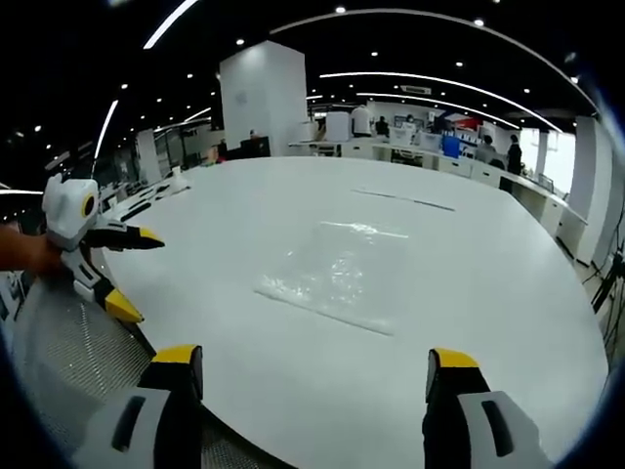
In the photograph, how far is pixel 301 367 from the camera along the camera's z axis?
16.8cm

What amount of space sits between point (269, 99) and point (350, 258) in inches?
105.10

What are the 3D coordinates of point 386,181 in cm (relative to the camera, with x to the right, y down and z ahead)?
(25.9, -24.3, 67.3)

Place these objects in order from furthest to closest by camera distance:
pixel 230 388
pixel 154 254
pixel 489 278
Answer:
pixel 154 254
pixel 489 278
pixel 230 388

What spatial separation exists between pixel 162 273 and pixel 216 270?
0.115 metres

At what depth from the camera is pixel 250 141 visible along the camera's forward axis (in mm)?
2270

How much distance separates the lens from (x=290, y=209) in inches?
18.58

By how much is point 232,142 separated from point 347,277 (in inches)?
122.05

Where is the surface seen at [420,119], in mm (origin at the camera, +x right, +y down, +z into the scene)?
(3198, -3886, 4645)

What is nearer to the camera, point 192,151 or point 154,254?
point 154,254

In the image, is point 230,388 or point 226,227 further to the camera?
point 226,227

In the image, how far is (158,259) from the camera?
0.326m

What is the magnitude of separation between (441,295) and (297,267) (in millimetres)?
204

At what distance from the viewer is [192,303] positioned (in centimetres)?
23.5

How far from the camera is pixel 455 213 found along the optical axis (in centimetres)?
43.9

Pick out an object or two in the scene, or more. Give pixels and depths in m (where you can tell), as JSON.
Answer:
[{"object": "bag", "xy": [337, 274], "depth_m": 0.277}, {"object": "white column", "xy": [259, 99], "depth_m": 2.109}, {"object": "table", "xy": [488, 292], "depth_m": 0.214}, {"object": "chair", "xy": [59, 362]}]

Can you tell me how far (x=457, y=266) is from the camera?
0.888 feet

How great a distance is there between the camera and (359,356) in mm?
174
